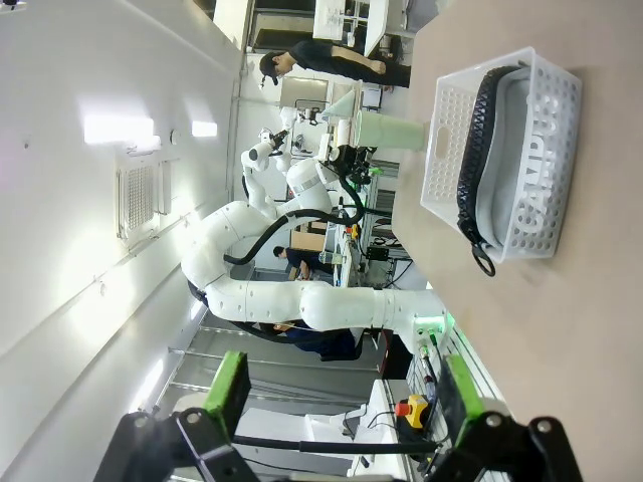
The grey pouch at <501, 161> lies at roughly 0.34 m from the camera.
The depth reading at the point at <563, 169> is 0.32 m.
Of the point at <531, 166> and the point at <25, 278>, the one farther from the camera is the point at <25, 278>.
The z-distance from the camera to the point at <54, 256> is 2.64 m.
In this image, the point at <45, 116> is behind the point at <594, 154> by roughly 2.02 m.
